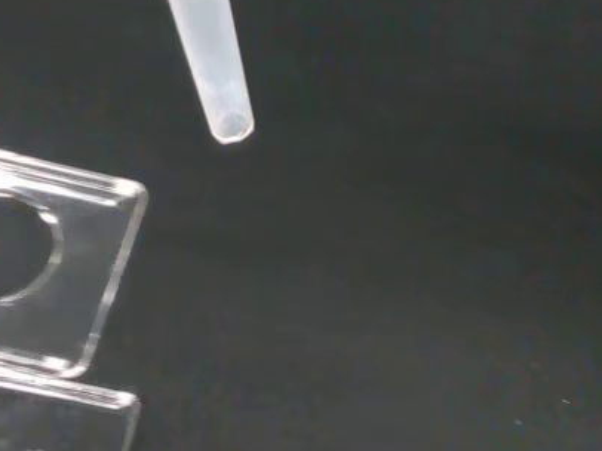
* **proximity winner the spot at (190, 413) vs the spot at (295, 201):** The spot at (190, 413)
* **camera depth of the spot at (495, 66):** 64.8 cm
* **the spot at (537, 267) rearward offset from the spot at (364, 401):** 7.2 cm
